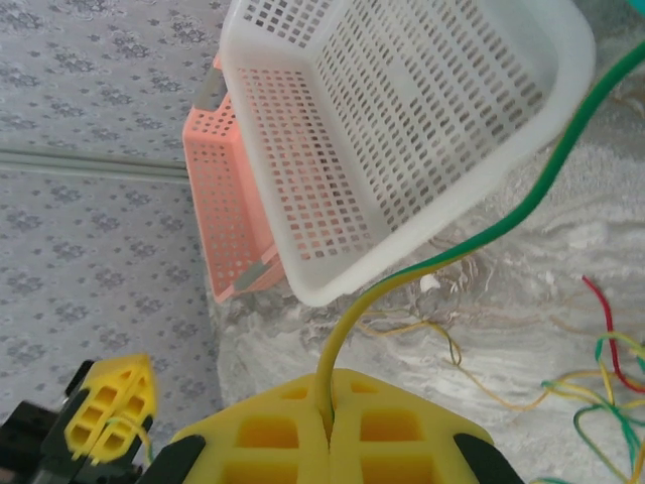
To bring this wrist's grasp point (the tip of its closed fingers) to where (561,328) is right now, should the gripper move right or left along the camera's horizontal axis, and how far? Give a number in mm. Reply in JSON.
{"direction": "right", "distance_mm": 163}

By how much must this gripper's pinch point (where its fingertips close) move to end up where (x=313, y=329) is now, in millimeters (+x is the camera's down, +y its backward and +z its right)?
(74, -403, -14)

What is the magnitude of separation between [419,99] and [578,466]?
0.306 metres

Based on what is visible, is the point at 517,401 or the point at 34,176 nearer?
the point at 517,401

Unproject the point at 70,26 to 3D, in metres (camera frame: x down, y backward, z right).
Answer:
(-0.285, -0.515, -0.335)

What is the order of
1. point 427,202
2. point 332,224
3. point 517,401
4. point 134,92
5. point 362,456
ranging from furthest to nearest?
point 134,92, point 332,224, point 427,202, point 517,401, point 362,456

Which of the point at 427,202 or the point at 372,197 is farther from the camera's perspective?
the point at 372,197

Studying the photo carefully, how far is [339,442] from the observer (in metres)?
0.062

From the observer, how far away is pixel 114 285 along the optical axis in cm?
74.8

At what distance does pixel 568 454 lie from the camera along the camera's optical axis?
26.7cm

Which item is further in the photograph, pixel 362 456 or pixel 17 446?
pixel 17 446

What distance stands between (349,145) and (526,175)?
195 mm

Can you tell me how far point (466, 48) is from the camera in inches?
12.47

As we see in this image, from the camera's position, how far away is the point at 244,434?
0.225 ft

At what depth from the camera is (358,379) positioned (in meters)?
0.085

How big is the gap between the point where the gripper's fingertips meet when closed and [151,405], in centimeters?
21.5

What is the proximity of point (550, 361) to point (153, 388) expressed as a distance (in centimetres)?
27.5

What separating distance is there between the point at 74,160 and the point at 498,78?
2.554ft

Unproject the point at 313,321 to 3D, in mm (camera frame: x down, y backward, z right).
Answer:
(99, -496, -13)

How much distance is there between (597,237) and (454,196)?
115mm

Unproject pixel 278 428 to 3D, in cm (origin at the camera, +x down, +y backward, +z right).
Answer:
(3.4, -7.2, -0.8)

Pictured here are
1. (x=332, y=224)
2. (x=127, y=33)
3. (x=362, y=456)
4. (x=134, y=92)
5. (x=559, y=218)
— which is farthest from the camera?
(x=134, y=92)

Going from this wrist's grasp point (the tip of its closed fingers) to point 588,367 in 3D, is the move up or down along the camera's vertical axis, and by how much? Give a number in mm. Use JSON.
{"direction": "down", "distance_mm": 47}

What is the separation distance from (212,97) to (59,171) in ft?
1.320

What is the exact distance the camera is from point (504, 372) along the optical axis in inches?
11.90

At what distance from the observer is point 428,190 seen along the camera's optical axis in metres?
0.354

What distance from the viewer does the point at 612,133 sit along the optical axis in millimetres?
245
